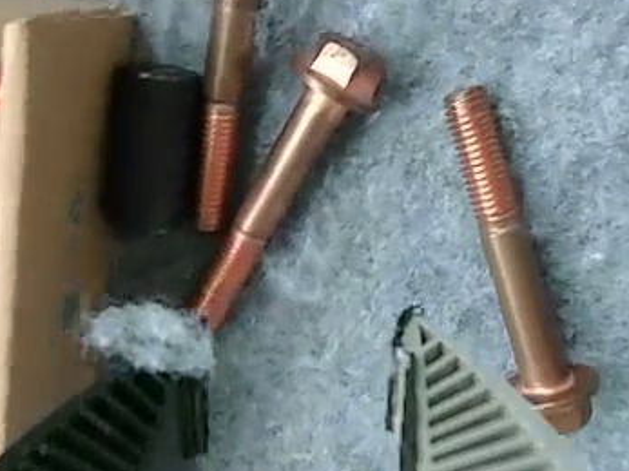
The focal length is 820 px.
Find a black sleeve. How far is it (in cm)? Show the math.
Location: (151, 147)
Edges: (144, 236), (158, 65)
Apparent span = sqrt((158 - 144)^2 + (236 - 65)^2) = 172 px
Actual span: about 3.7 cm
Distance = focal length * actual span / apparent span = 820 * 3.7 / 172 = 17.6 cm
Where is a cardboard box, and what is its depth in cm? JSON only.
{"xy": [46, 203], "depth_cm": 15.2}
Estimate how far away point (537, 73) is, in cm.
16.7
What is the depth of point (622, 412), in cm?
18.2
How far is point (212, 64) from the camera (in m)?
0.168
